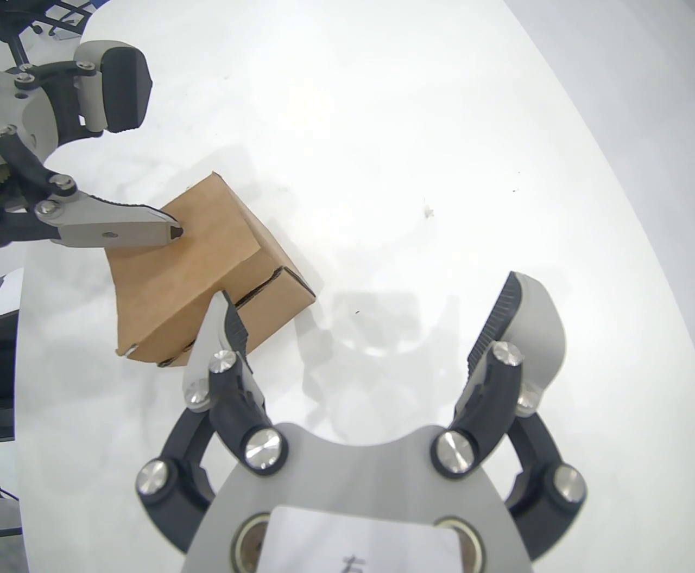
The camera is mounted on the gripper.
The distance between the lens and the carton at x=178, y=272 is 12.3 centimeters.
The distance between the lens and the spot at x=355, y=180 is 23.8 centimeters.
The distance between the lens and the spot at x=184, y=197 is 14.5 centimeters.
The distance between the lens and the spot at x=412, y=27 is 28.9 centimeters.
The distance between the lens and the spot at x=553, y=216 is 21.9 centimeters.
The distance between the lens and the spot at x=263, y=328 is 17.8 centimeters.
